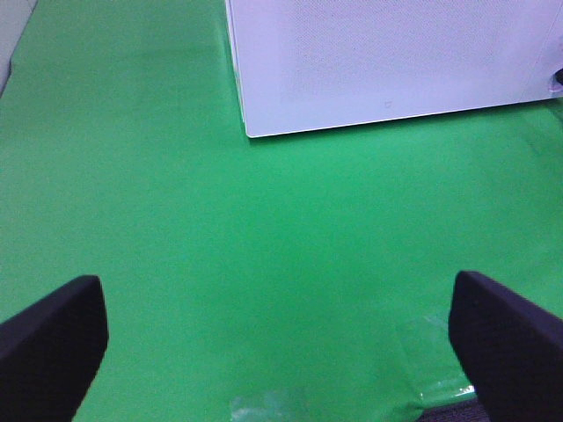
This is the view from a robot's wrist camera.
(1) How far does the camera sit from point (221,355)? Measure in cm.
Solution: 36.8
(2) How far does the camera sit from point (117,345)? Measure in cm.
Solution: 38.0
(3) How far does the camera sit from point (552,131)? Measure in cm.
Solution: 53.4
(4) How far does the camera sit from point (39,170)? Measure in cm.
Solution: 53.2
